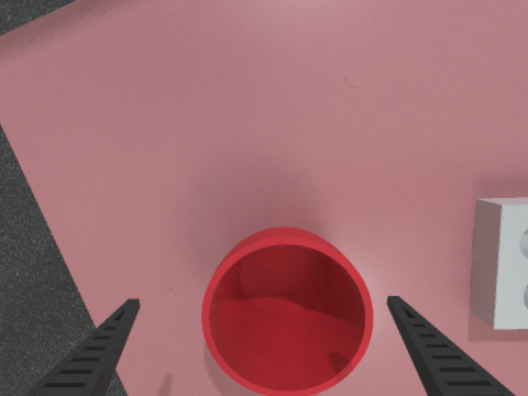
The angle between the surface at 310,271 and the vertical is 90°.
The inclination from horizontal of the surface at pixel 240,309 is 74°.
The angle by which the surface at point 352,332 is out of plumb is 3°.
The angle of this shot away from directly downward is 8°.
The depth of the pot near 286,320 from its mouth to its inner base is 2.9 inches.
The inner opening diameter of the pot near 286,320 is 3.7 inches.
